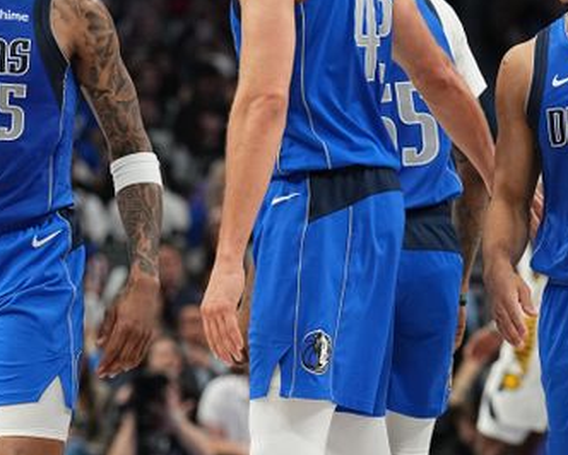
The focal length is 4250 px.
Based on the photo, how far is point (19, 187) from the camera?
11619 millimetres

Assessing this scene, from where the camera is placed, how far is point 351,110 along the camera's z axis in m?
10.9

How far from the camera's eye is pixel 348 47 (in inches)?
430

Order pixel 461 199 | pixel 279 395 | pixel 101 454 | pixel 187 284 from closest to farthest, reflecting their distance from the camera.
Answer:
pixel 279 395 < pixel 461 199 < pixel 101 454 < pixel 187 284

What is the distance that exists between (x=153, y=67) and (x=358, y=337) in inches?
1188

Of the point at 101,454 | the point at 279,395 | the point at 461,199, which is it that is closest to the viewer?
the point at 279,395

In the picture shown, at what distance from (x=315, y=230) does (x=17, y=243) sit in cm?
120

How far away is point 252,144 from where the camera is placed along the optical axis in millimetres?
10289

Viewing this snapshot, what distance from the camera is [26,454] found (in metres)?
11.2

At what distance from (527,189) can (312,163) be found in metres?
1.21

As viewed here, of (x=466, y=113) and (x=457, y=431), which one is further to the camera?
(x=457, y=431)

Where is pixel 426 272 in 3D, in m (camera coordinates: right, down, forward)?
(0.40, 0.13, 11.95)

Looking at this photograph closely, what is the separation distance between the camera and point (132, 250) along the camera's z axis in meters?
11.8

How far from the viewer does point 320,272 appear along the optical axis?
1059 cm

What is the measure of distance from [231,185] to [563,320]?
1.55m

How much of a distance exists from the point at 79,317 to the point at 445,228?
1276mm

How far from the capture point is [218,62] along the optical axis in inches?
1601

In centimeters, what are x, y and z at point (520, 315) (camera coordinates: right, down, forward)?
(65, 24, 1171)

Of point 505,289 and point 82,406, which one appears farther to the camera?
point 82,406

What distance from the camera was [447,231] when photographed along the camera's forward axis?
40.8ft

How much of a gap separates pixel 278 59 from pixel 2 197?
1.43m

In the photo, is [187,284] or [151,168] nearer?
[151,168]

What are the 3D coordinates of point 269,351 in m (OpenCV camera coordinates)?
(-0.04, 0.31, 10.54)
